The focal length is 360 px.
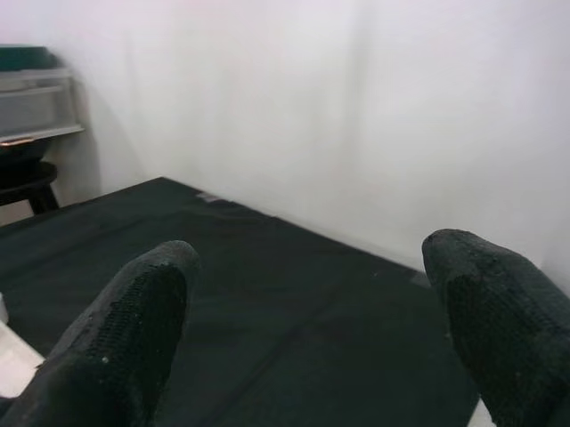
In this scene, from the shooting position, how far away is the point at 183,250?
94 mm

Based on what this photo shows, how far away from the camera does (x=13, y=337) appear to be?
1.293 ft

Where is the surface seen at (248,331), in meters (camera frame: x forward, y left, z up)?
(0.430, 0.046, -0.141)

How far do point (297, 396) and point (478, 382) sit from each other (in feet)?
1.04

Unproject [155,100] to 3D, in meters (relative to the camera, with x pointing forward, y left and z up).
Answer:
(0.847, 0.315, 0.271)

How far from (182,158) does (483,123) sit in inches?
25.58

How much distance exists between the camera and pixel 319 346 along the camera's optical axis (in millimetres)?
414

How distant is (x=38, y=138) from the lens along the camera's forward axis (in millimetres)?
873

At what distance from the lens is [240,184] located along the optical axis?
814 millimetres

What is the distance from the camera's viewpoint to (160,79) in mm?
817

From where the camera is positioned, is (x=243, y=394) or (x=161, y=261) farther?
(x=243, y=394)

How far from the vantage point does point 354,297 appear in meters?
0.49

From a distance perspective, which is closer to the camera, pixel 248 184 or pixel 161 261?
pixel 161 261

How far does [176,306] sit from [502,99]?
54.9cm

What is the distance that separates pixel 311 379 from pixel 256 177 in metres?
0.49

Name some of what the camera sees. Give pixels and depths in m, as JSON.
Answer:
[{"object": "grey box", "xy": [26, 116], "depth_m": 0.838}]

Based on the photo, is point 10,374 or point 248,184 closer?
point 10,374

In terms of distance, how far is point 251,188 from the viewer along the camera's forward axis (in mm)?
804
